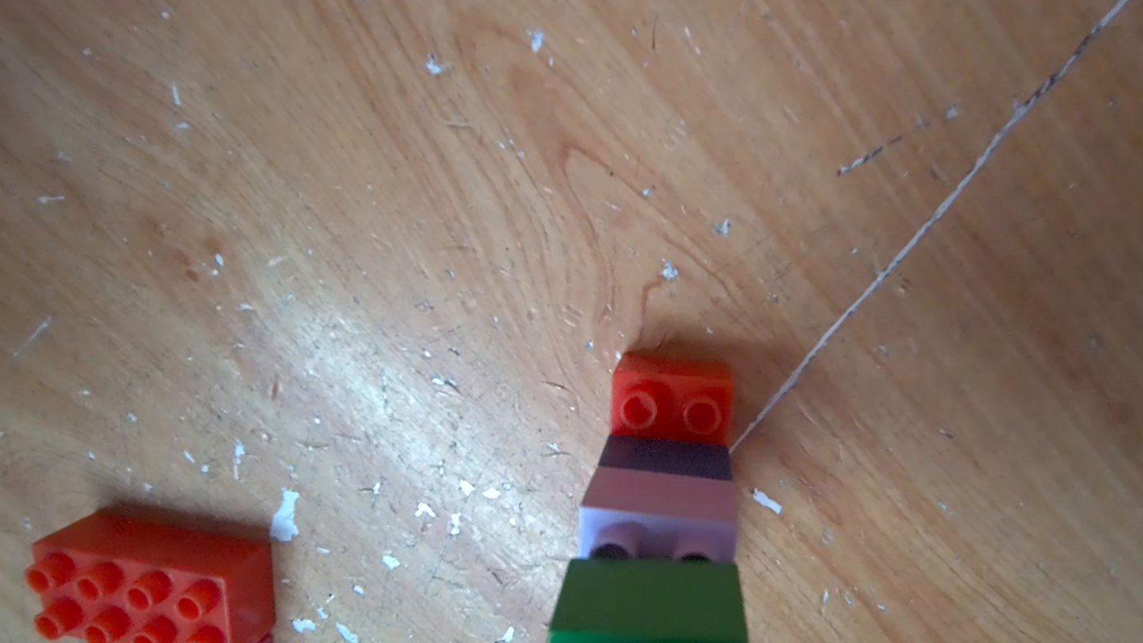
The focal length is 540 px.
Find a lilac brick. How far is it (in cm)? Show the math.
Pixel: (647, 512)
Edges: (581, 511), (736, 518)
Apparent size = sqrt((736 - 581)^2 + (518 - 511)^2) = 155 px
Actual size: about 3.2 cm
Distance = focal length * actual size / apparent size = 540 * 3.2 / 155 = 11.1 cm
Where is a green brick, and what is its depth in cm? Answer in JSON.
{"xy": [647, 633], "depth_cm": 8.4}
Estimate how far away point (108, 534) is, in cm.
17.8
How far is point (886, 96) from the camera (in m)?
0.136
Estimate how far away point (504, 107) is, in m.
0.145
